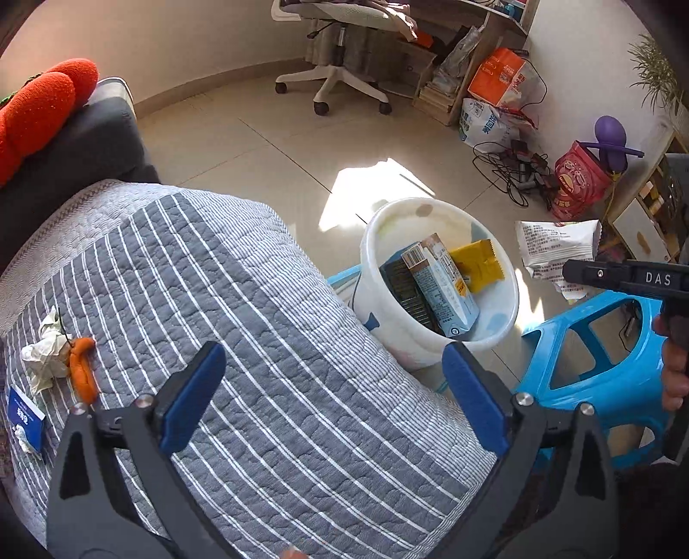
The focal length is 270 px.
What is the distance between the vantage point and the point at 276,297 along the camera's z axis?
24.3 centimetres

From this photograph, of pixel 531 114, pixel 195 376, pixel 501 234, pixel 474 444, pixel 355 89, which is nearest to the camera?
pixel 195 376

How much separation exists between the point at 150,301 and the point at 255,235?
0.443 feet

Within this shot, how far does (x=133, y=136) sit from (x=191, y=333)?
1.190 feet

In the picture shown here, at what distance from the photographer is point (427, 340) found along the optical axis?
199 mm

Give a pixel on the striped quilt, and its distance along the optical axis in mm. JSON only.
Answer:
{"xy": [267, 344], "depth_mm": 220}

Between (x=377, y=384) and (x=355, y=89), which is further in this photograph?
(x=355, y=89)

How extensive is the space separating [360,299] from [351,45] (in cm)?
150.6

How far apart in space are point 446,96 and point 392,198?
0.823m

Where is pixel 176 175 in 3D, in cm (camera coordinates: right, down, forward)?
(-49.5, -30.4, 69.7)

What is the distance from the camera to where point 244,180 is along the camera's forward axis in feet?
2.329

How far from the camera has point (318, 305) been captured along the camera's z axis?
0.246 m

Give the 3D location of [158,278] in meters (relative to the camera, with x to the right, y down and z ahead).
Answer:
(-0.182, 0.008, 0.234)

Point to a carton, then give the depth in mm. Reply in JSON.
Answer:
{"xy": [444, 288], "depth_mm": 277}

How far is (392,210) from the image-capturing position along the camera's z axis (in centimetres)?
27.9

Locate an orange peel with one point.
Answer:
[82,370]

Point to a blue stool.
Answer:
(594,366)

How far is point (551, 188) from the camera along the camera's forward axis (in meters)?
0.827

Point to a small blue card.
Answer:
[24,417]

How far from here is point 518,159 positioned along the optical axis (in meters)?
0.942

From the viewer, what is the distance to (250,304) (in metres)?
0.237

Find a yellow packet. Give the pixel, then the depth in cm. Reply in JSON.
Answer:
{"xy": [480, 265], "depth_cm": 28.4}

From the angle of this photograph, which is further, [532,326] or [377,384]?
[532,326]
